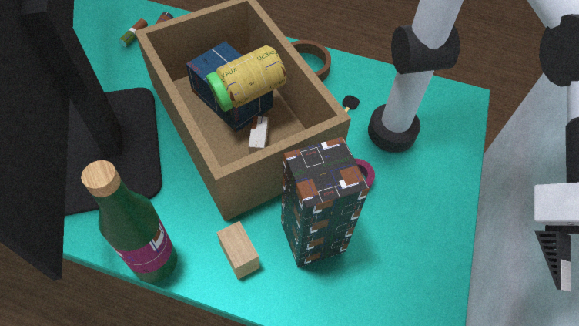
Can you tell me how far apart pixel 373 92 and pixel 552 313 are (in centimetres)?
43.3

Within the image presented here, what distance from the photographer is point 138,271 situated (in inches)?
21.48

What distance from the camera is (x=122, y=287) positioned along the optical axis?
1.333m

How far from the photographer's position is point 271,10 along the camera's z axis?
80.15 inches

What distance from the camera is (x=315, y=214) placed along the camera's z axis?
46.5cm

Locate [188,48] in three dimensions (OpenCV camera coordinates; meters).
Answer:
(-0.170, -0.193, 0.727)

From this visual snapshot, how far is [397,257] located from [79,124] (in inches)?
21.05

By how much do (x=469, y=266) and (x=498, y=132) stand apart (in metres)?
1.253

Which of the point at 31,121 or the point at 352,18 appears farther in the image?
the point at 352,18

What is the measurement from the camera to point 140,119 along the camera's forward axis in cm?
71.3

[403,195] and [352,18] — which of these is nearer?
[403,195]

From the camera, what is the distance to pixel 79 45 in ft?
1.796

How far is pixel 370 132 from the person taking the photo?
0.706 metres

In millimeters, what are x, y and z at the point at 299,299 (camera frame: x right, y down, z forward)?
(13, 179, 577)

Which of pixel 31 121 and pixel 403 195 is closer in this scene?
pixel 31 121

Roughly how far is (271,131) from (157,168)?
18.9 cm

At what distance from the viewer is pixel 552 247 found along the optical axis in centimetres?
36.4

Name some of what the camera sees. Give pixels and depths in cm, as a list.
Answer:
- monitor [28,107]: 42.6 cm
- box [321,199]: 44.8 cm
- key [350,102]: 75.4 cm
- block [239,250]: 56.3 cm
